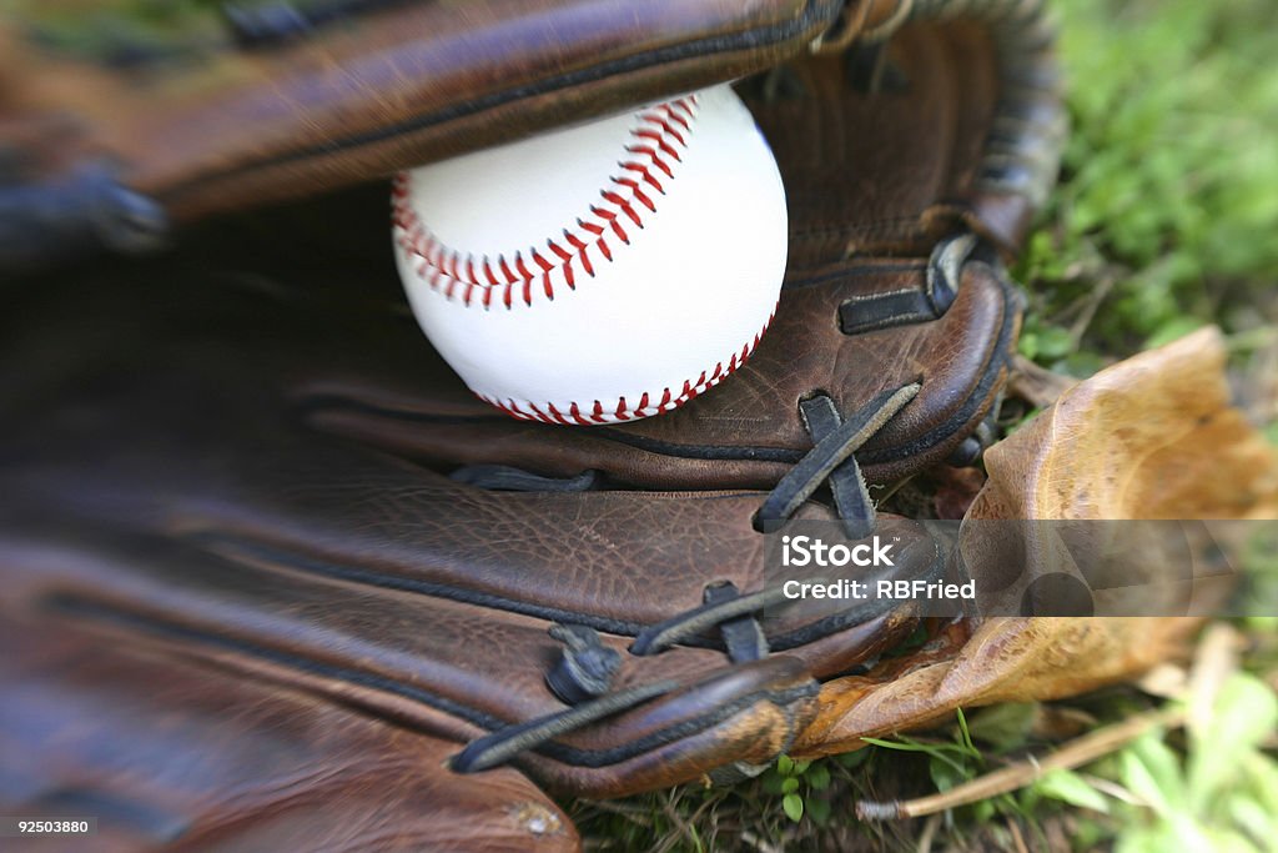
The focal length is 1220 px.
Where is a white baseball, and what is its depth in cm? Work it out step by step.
Pixel: (600, 259)
Edge pixels: (413, 305), (785, 212)
Apparent size = sqrt((785 - 413)**2 + (305 - 212)**2) = 383 px
Physical size ~ 7.3 cm
Distance = focal length * physical size / apparent size = 1220 * 7.3 / 383 = 23.3 cm
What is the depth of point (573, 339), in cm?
23.2
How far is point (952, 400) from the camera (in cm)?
25.4
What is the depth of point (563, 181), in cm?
22.4
